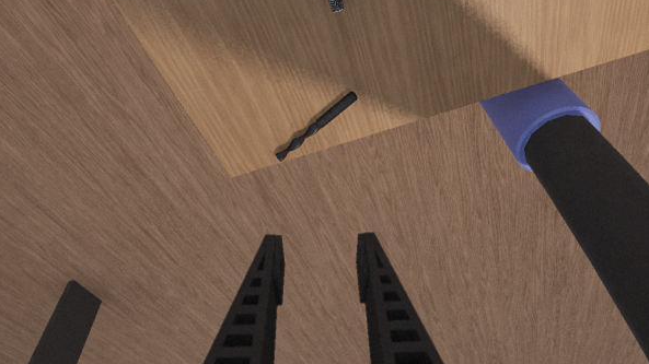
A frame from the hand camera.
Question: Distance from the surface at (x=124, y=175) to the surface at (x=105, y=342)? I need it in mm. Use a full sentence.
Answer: The vector from the surface at (x=105, y=342) to the surface at (x=124, y=175) has a length of 1378 mm.

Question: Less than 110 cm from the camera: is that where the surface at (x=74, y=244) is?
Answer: no

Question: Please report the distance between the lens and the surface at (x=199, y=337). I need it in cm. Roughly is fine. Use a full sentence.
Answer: Measured from the camera, the surface at (x=199, y=337) is 246 cm away.

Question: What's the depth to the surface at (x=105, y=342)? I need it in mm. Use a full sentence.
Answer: Looking through the camera, the surface at (x=105, y=342) is about 2446 mm away.

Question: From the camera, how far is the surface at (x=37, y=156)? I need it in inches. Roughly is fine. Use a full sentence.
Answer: Measured from the camera, the surface at (x=37, y=156) is 61 in away.

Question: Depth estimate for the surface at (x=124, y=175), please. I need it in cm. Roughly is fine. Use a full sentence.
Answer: From the lens, the surface at (x=124, y=175) is about 162 cm away.

